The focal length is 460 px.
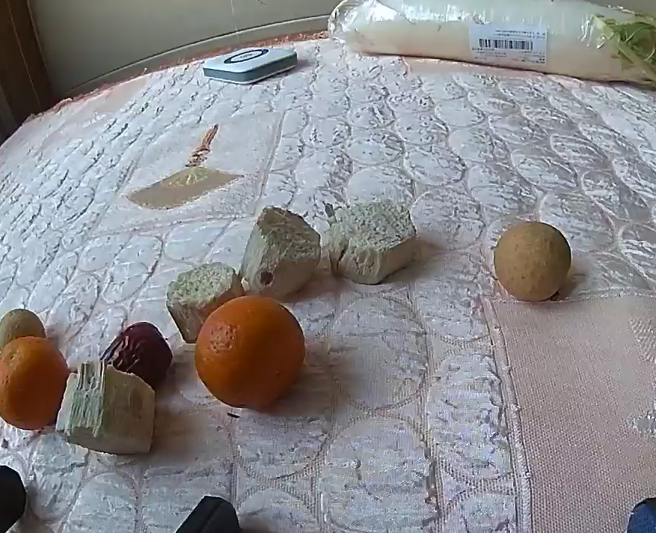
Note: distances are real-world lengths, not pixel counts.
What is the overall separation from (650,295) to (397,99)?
216mm

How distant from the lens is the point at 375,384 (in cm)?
13.3

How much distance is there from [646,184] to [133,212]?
0.896ft

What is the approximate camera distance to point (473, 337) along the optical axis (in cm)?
13.9

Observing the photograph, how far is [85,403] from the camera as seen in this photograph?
0.367ft

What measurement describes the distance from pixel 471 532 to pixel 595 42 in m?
0.345

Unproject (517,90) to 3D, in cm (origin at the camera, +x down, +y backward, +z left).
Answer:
(-13.4, -29.8, -12.7)

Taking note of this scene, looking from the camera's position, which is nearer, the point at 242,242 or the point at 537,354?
the point at 537,354

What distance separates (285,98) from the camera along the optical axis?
0.335 metres

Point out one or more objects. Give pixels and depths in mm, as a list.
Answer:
- wrapped white radish (498, 36): 313 mm
- brown fruit (532, 258): 137 mm

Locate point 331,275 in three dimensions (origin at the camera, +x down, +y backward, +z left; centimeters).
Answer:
(0.3, -17.2, -0.1)

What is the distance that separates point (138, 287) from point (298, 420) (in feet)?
0.344

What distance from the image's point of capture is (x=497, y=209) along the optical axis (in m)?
0.189

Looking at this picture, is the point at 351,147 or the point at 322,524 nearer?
the point at 322,524

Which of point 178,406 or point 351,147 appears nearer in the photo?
point 178,406

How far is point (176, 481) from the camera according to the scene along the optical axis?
11.9 cm

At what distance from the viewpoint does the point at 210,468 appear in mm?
120

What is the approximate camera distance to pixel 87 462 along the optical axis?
130mm
